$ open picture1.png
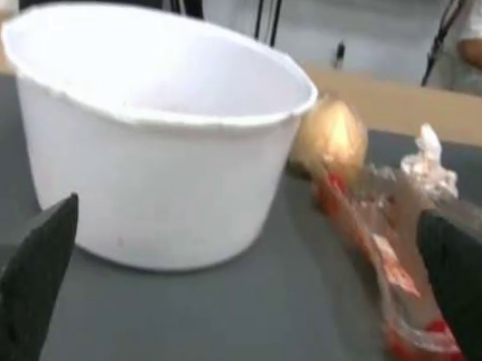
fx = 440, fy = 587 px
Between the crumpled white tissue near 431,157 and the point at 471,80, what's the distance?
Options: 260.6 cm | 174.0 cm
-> 174.0 cm
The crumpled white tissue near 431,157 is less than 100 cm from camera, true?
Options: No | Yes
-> Yes
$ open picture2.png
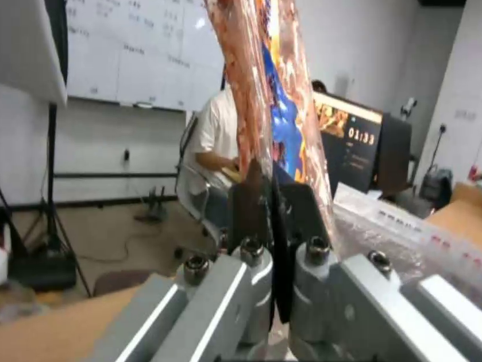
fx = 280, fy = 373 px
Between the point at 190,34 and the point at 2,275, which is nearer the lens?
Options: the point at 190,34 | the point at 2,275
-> the point at 2,275
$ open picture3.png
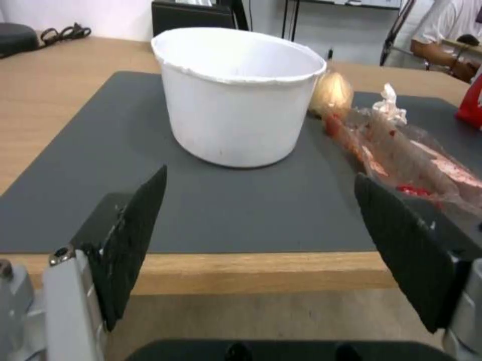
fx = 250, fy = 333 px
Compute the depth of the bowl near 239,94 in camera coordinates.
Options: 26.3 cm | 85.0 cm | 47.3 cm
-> 26.3 cm
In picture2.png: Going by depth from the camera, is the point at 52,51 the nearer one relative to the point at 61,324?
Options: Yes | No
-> No
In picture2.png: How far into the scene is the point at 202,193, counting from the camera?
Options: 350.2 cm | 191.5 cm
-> 191.5 cm
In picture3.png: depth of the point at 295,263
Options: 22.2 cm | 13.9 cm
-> 22.2 cm
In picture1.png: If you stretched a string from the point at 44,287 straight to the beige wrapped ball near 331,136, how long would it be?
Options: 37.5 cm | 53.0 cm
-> 37.5 cm
